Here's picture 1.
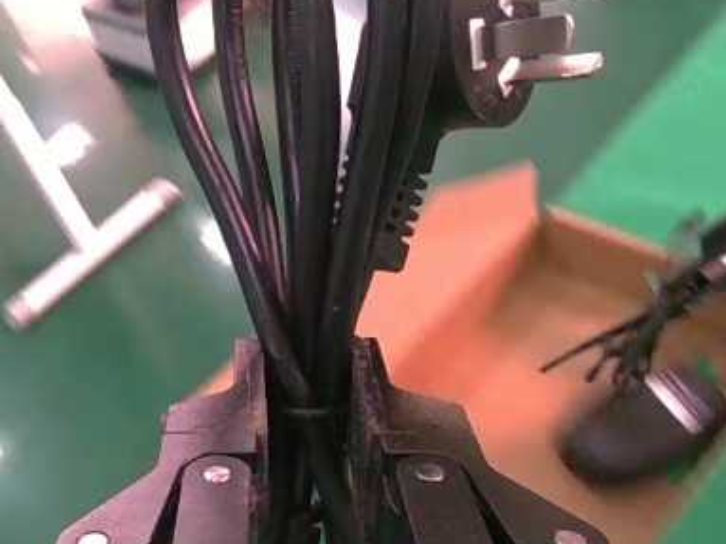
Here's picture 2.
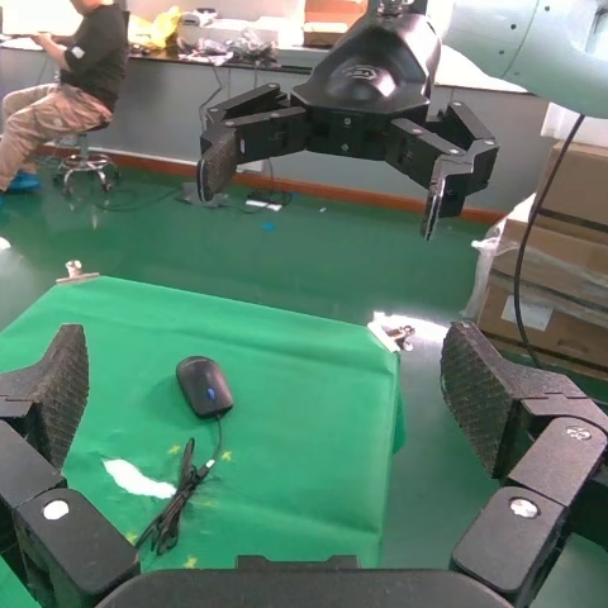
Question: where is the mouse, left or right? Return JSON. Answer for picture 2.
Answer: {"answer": "left"}

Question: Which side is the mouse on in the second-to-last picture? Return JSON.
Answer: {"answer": "right"}

